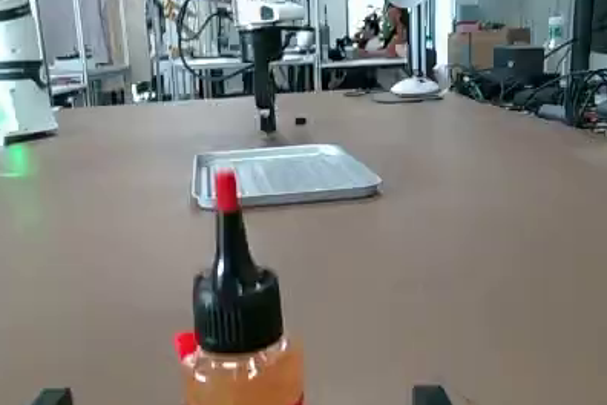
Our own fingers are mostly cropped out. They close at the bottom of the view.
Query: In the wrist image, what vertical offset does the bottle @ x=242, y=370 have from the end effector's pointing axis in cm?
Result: 1.0 centimetres up
